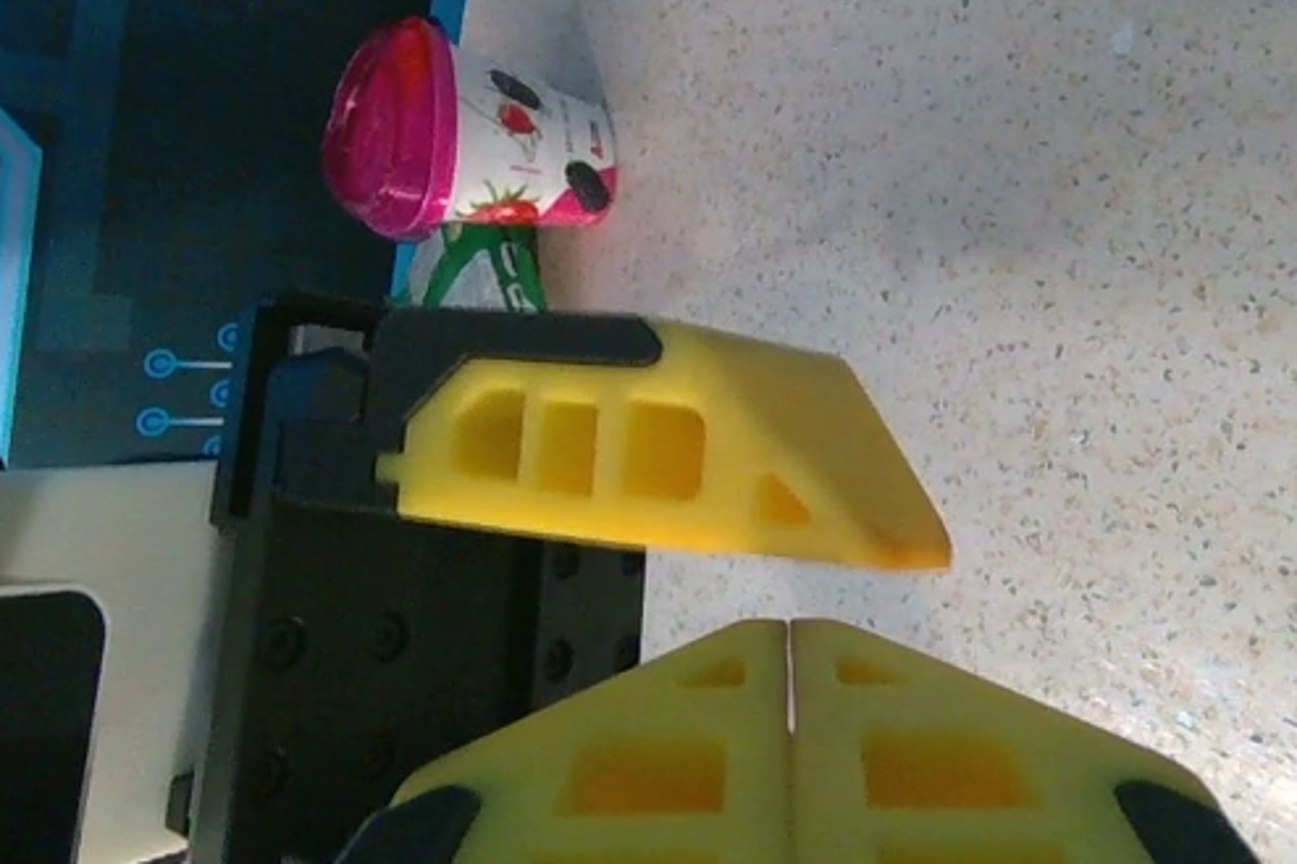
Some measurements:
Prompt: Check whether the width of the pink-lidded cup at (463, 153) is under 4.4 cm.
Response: no

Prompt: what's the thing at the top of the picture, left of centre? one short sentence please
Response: it's a plastic tub with a pink lid and strawberries on its label.

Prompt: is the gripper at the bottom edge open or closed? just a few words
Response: closed, or very nearly

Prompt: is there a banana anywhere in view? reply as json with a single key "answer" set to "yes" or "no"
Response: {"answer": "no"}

